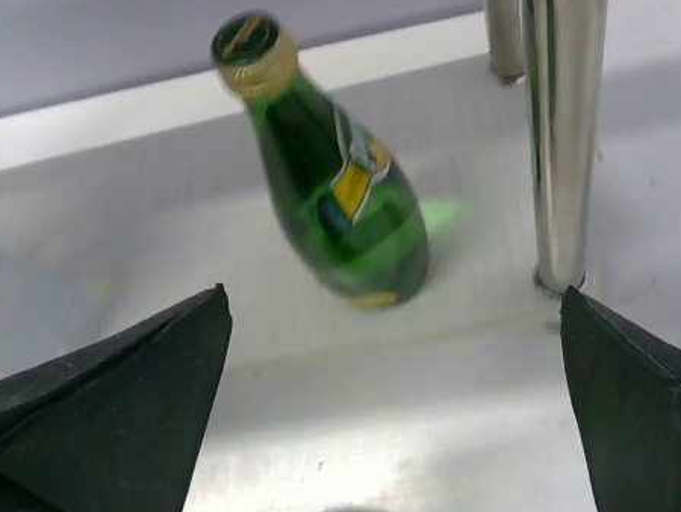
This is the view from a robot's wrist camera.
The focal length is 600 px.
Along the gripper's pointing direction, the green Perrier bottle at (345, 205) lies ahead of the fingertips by 9.0 cm.
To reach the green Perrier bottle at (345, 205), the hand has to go left.
